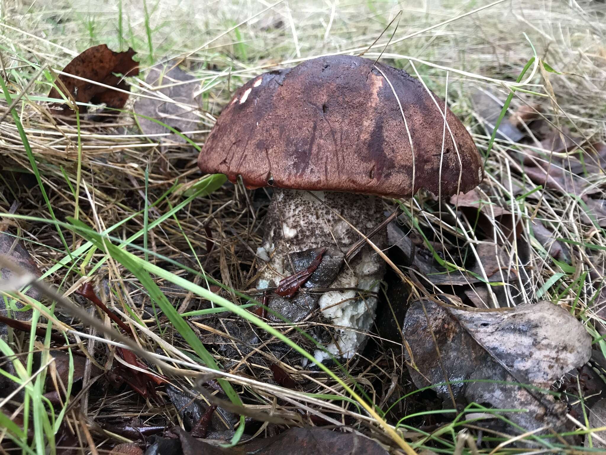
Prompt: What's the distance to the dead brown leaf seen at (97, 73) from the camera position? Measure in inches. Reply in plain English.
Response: 10.3 inches from the camera.

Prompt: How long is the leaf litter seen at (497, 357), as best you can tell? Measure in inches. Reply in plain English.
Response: My estimate is 2.6 inches.

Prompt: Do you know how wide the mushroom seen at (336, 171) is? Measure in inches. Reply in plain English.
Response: It measures about 4.3 inches.

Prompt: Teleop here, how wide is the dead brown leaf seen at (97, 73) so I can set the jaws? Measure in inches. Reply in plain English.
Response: Looks like 1.3 inches.

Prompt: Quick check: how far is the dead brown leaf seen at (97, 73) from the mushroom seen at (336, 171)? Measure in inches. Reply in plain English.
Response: The distance is about 6.0 inches.

